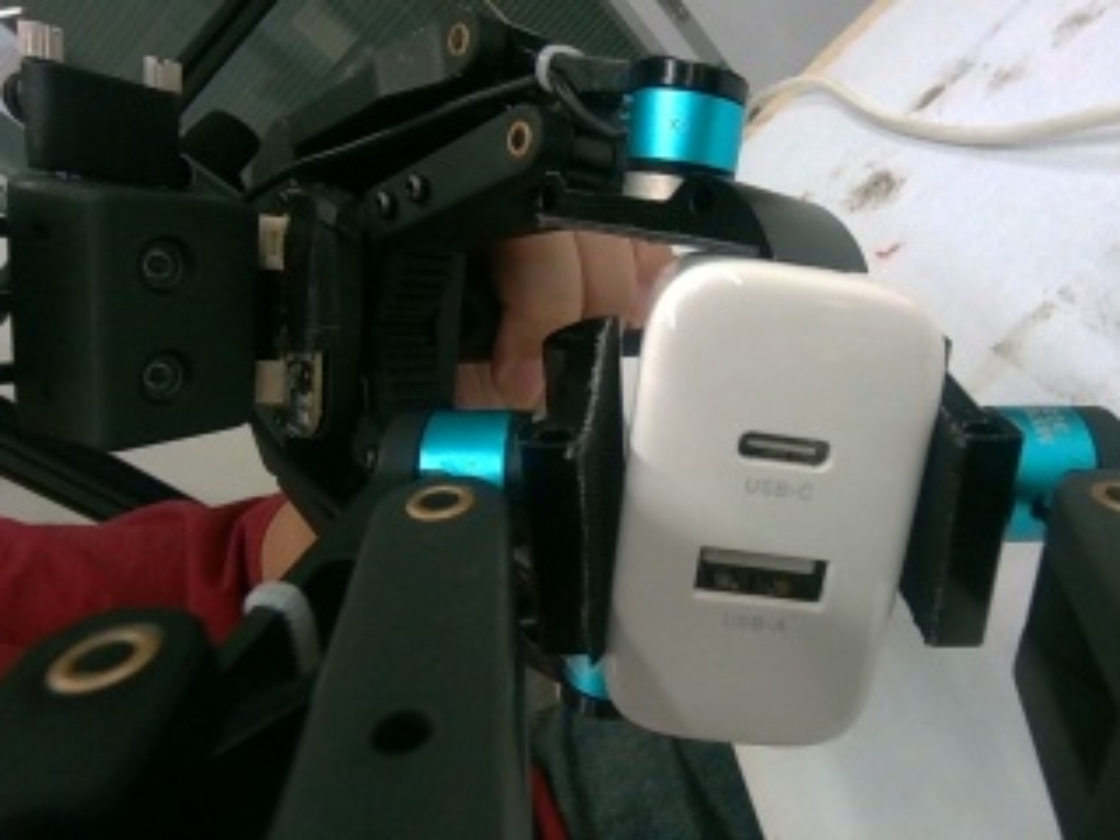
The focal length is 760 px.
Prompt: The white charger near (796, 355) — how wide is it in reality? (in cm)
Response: 3.4 cm

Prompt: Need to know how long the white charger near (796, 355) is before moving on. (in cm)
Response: 6.0 cm

